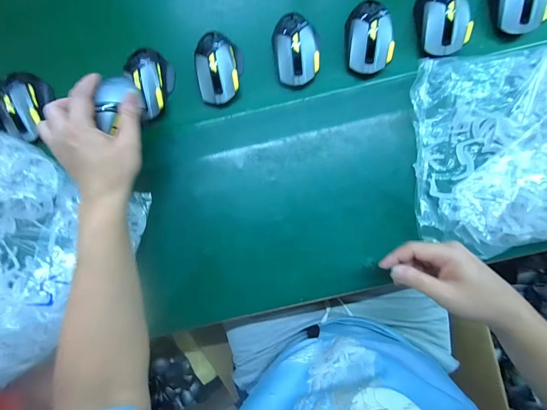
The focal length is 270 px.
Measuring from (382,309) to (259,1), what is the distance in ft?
2.356

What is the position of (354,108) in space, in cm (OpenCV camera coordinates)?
(12.5, -15.0, 42.7)

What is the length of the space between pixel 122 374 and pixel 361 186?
0.390 m

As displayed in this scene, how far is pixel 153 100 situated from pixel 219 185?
16.3 centimetres

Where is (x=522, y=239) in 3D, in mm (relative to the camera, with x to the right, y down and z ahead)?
(347, 49, 387)

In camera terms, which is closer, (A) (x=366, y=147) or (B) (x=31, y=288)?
(B) (x=31, y=288)

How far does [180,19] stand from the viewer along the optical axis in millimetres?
596

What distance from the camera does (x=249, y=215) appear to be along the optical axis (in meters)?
0.409

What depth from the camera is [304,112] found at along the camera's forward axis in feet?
1.369

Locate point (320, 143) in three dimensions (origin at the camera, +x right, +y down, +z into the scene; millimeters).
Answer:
(71, -94, 413)

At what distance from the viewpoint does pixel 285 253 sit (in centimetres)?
40.7

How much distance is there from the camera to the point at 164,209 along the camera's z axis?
400mm

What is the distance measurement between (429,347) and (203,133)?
0.511 meters

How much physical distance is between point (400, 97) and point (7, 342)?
0.701 m

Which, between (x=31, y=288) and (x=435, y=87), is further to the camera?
(x=435, y=87)

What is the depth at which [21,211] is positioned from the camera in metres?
0.390

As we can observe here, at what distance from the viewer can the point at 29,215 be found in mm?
392

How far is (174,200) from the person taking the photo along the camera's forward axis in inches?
15.81

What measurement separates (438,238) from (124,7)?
71.2cm

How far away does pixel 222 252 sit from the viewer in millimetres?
396
